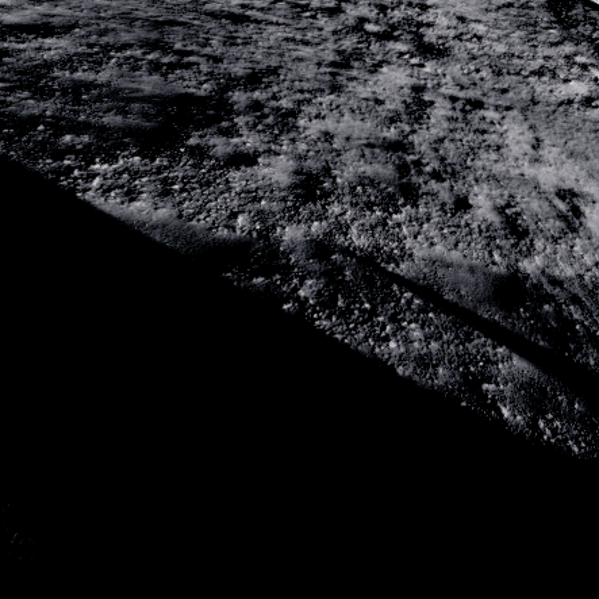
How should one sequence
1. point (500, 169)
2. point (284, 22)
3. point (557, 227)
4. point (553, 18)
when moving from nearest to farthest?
point (557, 227)
point (500, 169)
point (284, 22)
point (553, 18)

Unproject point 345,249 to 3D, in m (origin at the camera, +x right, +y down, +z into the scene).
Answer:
(0.56, -0.64, 5.36)

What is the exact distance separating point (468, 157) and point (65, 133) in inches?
329

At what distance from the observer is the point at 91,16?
329 inches

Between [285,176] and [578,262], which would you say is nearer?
[285,176]

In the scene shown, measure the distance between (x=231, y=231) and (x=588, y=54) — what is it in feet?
87.2

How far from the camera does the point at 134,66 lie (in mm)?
7351

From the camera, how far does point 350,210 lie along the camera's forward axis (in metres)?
6.14

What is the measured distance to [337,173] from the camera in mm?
6870

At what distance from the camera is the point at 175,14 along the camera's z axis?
10.1m

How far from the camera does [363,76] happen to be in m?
11.4

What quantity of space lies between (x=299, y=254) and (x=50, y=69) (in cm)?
516

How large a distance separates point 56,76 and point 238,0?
28.4ft

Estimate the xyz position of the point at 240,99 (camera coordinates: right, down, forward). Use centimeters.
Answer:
(-111, -371, 774)

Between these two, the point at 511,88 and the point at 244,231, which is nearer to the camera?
the point at 244,231

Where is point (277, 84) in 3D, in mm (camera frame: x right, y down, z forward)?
(-473, -4560, 8888)

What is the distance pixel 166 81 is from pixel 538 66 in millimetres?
18730

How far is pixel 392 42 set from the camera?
15.2 m

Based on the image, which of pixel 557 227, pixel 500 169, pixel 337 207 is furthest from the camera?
pixel 500 169

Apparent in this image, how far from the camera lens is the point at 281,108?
8048 mm

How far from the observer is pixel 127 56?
7.58 metres

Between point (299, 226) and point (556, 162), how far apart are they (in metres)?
10.2

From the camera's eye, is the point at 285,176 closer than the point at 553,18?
Yes
